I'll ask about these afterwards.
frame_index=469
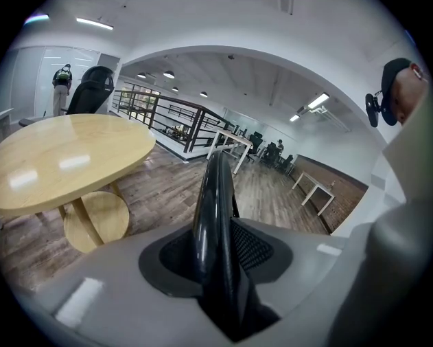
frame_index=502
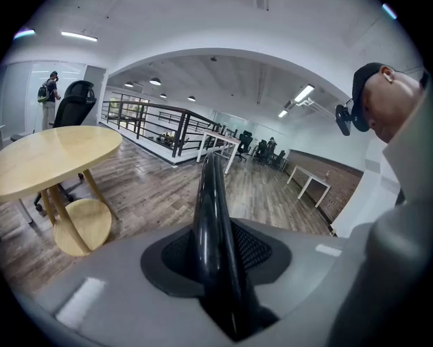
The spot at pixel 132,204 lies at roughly 0.81 m from the camera.
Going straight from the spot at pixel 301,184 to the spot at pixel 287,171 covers 1.55 m.
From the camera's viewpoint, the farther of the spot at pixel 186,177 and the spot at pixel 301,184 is the spot at pixel 301,184.
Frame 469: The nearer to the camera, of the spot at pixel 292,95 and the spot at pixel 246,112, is the spot at pixel 292,95.
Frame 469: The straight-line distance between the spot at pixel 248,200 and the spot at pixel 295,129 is 5.47 m.
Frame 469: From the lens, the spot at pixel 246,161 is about 3.86 m away.
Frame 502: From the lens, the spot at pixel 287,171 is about 4.84 m away.
